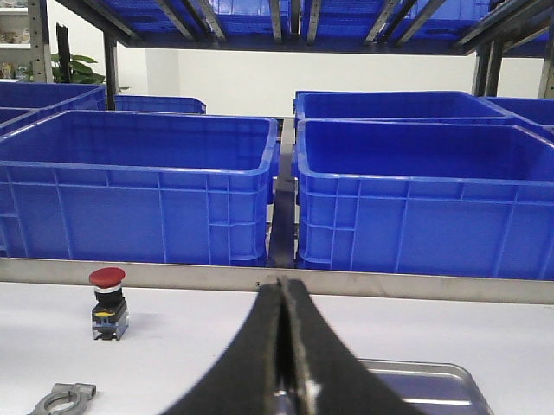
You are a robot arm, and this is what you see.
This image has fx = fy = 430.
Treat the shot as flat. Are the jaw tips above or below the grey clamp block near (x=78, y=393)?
above
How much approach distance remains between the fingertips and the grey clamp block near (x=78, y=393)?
201 millimeters
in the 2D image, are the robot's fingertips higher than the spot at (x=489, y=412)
yes
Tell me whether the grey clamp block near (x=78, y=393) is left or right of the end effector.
left
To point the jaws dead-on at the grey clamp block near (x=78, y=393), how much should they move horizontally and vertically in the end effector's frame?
181 millimeters left; 230 millimeters down
